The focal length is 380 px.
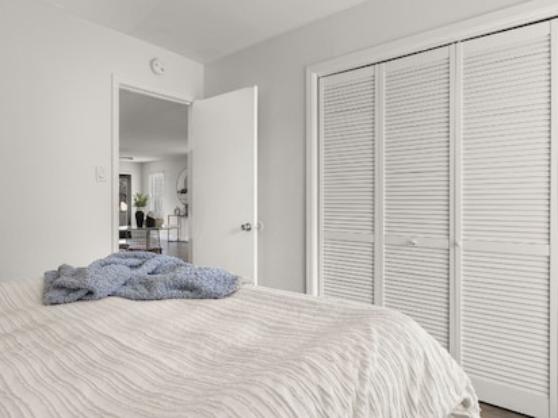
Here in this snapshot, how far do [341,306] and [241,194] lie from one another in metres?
1.98

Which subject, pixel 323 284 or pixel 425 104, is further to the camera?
pixel 323 284

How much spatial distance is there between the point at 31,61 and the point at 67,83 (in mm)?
243

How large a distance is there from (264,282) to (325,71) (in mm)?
1732

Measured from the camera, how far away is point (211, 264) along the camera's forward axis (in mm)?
3305

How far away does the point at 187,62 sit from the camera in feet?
11.6

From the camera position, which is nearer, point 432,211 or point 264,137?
point 432,211

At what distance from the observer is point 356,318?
1136 millimetres

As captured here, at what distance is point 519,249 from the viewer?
210 cm

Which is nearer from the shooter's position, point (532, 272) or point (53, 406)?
point (53, 406)

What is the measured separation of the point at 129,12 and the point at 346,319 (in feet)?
8.83

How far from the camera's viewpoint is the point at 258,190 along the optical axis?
3.29m

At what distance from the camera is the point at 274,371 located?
0.77m

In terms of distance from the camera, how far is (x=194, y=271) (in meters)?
1.49

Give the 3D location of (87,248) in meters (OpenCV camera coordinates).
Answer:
(-1.42, 0.29, 2.78)

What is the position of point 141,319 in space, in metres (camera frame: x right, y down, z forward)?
(-0.42, 0.34, 1.15)

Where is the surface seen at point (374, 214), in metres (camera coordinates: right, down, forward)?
(0.64, 0.04, 2.64)

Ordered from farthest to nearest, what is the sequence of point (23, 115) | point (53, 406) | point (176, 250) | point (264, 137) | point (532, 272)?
point (176, 250) → point (264, 137) → point (23, 115) → point (532, 272) → point (53, 406)

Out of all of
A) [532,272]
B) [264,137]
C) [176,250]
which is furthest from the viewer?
[176,250]

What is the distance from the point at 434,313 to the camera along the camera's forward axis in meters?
2.38

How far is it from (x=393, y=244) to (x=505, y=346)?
2.66 feet

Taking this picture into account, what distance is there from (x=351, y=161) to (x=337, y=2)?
109 centimetres

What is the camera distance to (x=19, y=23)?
8.03 feet
